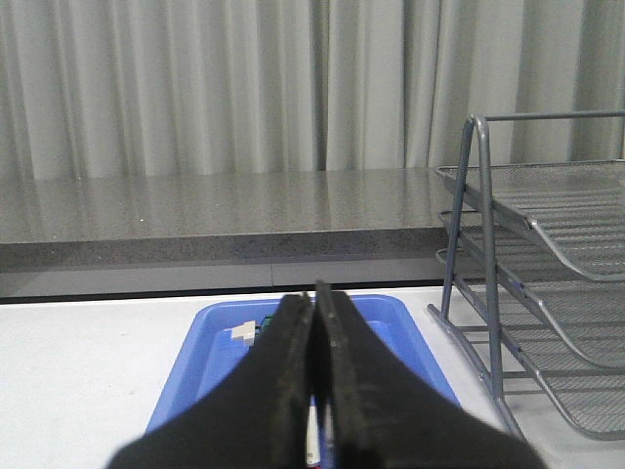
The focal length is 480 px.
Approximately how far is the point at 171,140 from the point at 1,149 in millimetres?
434

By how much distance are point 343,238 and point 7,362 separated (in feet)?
1.490

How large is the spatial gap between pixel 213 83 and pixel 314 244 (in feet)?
2.143

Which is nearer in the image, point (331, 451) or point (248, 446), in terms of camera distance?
point (248, 446)

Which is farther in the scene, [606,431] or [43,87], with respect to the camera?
[43,87]

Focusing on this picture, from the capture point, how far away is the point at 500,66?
1.236 m

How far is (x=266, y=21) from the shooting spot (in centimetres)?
117.5

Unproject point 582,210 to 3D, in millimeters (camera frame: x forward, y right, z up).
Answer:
(530, 295, 3)

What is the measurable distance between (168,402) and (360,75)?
0.982 meters

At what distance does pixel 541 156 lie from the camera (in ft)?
4.306

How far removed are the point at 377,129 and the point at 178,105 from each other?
0.521 metres

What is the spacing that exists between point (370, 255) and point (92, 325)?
0.403m

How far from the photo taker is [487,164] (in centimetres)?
44.2

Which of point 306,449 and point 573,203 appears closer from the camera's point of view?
point 306,449

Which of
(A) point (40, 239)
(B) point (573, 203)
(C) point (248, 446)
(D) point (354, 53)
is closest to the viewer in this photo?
(C) point (248, 446)

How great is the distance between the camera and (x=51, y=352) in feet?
1.918

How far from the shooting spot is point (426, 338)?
1.936ft

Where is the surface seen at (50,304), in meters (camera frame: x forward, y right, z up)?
(0.721, -0.393, -0.137)

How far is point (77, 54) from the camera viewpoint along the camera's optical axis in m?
1.188

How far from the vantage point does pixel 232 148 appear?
4.161ft

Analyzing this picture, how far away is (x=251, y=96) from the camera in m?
1.204

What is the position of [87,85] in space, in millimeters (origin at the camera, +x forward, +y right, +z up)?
(1206, -565, 318)

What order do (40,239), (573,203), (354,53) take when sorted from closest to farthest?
(573,203) < (40,239) < (354,53)
